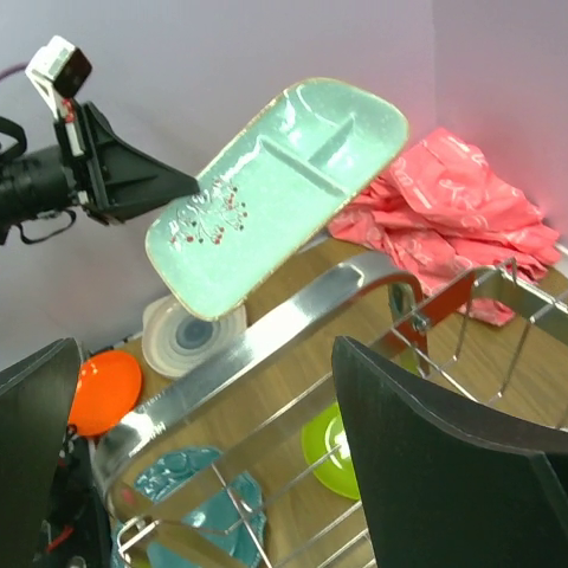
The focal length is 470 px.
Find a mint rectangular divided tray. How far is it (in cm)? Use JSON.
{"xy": [328, 135], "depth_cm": 38.3}
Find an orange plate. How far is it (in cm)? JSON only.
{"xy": [109, 383], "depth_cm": 77.3}
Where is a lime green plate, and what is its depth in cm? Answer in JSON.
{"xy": [322, 432], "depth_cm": 59.8}
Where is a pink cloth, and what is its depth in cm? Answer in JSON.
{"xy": [438, 212], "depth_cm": 62.2}
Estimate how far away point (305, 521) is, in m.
0.55
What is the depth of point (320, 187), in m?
0.36
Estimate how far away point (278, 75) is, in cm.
65.5
